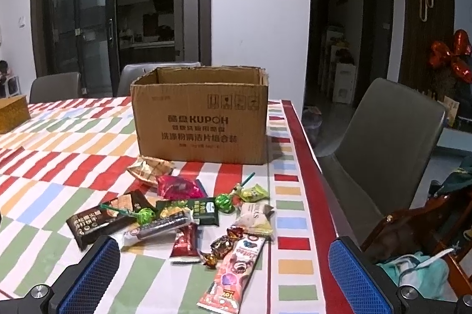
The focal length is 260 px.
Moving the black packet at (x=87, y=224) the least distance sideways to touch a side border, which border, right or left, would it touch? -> Left.
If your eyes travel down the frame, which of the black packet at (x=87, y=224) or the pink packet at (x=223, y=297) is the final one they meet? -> The pink packet.
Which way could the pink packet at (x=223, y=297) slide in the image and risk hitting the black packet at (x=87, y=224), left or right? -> Left.
